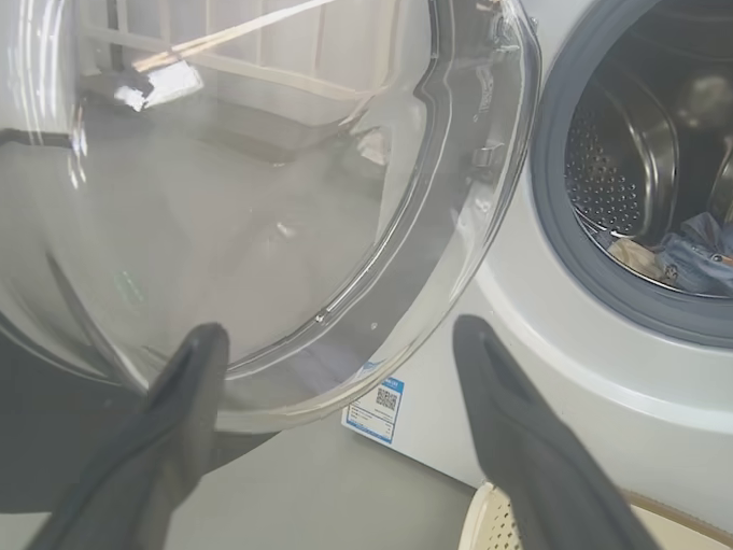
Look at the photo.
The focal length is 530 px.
What's the range from the camera to the point at (385, 242)? Round it.
37 centimetres or so.
What's the range from the camera to the point at (43, 419)? Round it.
23 centimetres or so.
What's the range from the camera to the point at (658, 173)? Round it.
75 centimetres or so.
What's the range from the camera to the point at (672, 527)? Round it.
51 centimetres or so.
What's the range from the camera to the point at (350, 538)? Round it.
59 centimetres or so.
